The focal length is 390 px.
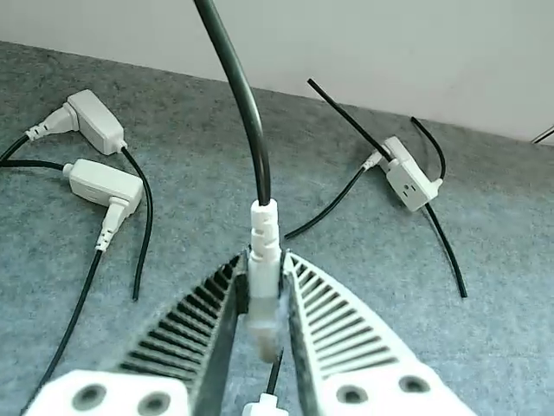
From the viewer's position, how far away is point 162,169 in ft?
1.124

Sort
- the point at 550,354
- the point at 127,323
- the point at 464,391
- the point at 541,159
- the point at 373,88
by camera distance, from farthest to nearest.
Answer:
the point at 541,159, the point at 373,88, the point at 550,354, the point at 464,391, the point at 127,323

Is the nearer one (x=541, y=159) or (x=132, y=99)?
(x=132, y=99)

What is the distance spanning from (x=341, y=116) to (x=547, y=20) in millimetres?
239

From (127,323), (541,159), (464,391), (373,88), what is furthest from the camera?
(541,159)

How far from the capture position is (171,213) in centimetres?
32.3

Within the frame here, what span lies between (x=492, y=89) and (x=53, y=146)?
504 mm

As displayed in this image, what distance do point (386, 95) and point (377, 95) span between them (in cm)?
1.1

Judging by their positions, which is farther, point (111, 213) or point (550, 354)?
point (550, 354)

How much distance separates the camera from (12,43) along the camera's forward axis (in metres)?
0.354

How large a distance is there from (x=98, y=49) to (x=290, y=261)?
13.58 inches

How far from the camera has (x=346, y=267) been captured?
35.9 centimetres

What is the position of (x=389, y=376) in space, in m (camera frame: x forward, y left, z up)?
(0.077, -0.022, -0.033)

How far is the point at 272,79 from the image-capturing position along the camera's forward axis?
1.424ft

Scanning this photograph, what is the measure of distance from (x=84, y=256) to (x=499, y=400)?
363mm

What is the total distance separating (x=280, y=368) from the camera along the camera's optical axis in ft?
0.940

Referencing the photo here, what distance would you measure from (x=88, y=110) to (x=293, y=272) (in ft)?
0.879

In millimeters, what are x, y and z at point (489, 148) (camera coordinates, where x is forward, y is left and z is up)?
(552, -299, 85)

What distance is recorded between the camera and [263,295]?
126mm

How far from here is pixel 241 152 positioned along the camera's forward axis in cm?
38.5

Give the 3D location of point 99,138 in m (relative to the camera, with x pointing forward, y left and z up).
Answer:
(0.314, 0.142, 0.057)

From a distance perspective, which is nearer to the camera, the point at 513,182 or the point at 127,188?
the point at 127,188

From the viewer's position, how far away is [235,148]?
1.265 ft
